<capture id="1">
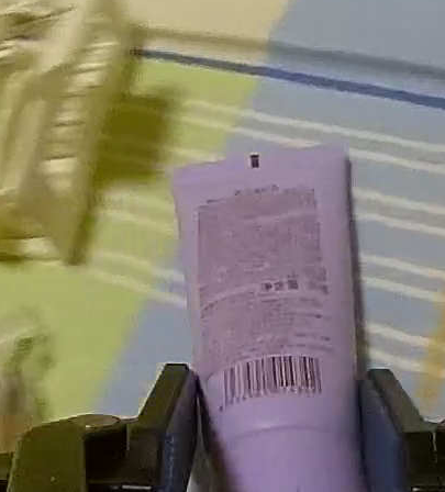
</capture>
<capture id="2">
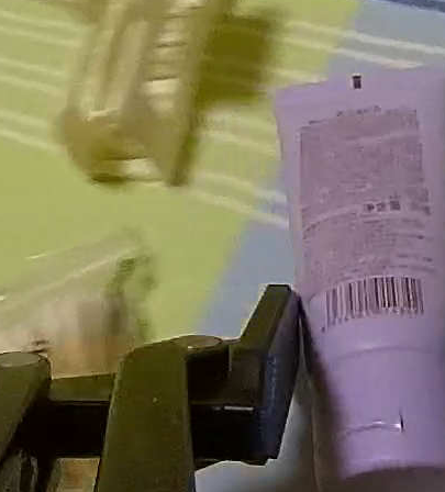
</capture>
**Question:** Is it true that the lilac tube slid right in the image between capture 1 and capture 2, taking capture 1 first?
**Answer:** yes

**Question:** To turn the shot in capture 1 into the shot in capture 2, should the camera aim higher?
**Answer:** no

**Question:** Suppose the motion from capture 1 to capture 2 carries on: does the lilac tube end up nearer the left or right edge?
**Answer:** right

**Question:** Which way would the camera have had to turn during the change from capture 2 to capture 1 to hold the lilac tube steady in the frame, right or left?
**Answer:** left

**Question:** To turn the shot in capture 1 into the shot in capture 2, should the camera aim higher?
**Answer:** no

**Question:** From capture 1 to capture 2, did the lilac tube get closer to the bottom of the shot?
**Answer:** no

